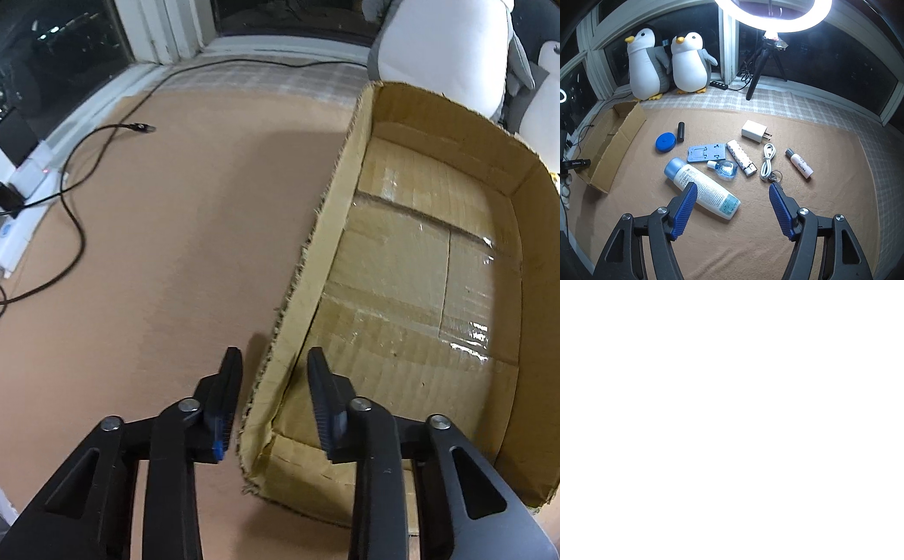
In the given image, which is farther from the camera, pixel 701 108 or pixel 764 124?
pixel 701 108

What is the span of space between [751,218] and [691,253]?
0.389 ft

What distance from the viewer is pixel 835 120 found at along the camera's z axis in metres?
0.344

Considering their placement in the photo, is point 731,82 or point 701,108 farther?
point 731,82

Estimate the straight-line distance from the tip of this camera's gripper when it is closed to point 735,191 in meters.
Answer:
0.102

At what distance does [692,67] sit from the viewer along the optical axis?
323mm

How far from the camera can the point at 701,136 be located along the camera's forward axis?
29.4cm

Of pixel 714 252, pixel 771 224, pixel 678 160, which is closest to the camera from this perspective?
pixel 714 252

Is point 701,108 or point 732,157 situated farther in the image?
point 701,108

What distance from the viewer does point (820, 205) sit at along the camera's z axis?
0.199 m

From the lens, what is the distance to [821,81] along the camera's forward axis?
0.393 m

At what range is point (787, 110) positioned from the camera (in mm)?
357

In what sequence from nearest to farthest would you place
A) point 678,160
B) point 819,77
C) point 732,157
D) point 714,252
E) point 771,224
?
1. point 714,252
2. point 771,224
3. point 678,160
4. point 732,157
5. point 819,77

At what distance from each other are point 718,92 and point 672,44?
0.753ft

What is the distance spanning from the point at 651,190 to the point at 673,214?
20.0 centimetres

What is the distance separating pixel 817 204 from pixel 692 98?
0.436m

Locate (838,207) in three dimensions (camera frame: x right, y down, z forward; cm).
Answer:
(22.2, 12.1, 19.1)

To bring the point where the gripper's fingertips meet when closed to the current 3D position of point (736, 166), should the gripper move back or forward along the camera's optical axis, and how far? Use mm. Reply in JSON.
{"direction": "forward", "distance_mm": 110}

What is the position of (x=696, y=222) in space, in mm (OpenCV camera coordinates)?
(-59, 121, 191)

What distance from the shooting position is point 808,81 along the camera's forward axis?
16.19 inches

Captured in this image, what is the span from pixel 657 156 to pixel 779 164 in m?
0.261

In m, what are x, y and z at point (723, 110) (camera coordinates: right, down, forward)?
(-0.024, -0.103, 0.342)

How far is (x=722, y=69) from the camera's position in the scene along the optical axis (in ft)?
1.310

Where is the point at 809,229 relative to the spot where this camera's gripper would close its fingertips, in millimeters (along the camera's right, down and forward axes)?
(38, 4, -79)

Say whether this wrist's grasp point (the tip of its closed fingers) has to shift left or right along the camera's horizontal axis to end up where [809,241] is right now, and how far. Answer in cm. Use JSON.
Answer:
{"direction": "right", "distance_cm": 3.4}

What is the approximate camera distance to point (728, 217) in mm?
185

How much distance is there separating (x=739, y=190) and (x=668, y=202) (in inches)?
5.24
